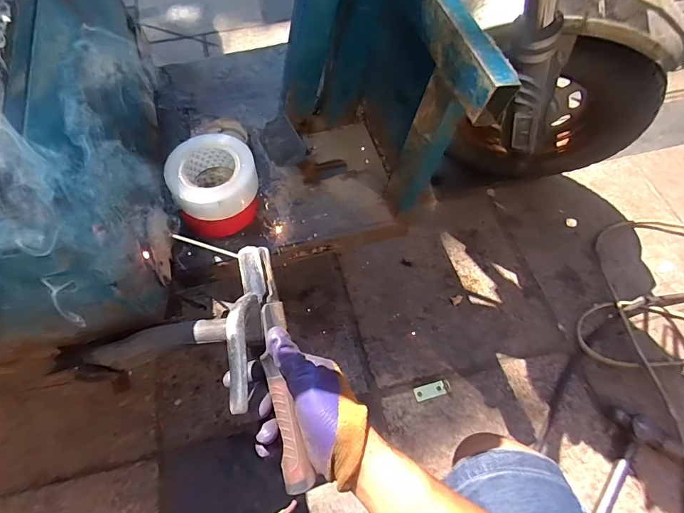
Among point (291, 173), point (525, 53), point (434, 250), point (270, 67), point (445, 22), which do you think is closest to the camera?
point (445, 22)

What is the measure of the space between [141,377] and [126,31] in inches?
25.45

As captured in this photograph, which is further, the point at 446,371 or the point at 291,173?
the point at 446,371

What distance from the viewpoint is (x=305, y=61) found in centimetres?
62.3

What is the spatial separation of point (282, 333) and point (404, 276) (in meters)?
0.555

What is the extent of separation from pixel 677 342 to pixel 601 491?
1.161 feet

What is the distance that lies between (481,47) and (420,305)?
0.565 meters

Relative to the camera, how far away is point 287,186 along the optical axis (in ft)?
2.249

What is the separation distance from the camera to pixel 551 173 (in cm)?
97.7

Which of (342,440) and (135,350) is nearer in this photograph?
(342,440)

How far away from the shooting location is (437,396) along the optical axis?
0.791 metres

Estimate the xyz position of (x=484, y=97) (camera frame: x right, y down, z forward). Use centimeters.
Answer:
(14.0, -15.6, 39.9)

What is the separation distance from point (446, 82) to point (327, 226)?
279 millimetres

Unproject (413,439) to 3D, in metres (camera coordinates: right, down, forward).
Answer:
(0.133, 0.342, 0.759)

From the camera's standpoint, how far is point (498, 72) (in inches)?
15.44

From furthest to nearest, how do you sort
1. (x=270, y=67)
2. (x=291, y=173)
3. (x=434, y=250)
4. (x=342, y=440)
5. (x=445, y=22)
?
1. (x=434, y=250)
2. (x=270, y=67)
3. (x=291, y=173)
4. (x=445, y=22)
5. (x=342, y=440)

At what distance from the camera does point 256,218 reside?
0.651 meters

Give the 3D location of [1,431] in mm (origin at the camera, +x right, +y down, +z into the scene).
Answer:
(-649, 333, 747)

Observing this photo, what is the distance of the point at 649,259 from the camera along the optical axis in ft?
3.125

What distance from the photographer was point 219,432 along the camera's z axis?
0.749 meters

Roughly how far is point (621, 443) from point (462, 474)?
49.7cm

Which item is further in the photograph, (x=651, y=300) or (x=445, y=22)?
(x=651, y=300)

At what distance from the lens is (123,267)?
480mm
